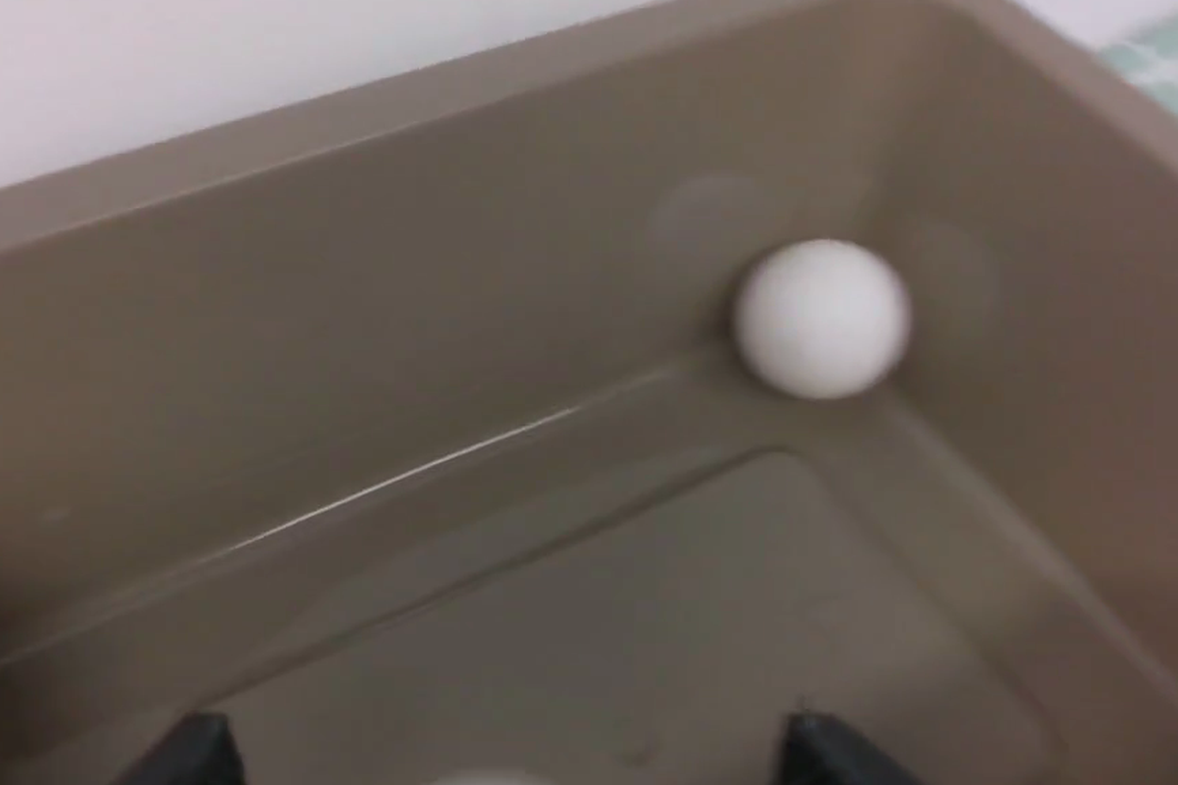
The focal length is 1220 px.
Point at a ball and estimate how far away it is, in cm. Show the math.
Location: (823, 305)
Edge pixels: (735, 319), (909, 319)
Span in pixels = 909 - 735 = 174 px
Actual span ≈ 4.5 cm
Depth = focal length × actual span / span in pixels = 1220 × 4.5 / 174 = 31.6 cm
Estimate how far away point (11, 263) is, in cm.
21.4
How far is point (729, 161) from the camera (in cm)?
28.5
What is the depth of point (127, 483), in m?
0.258
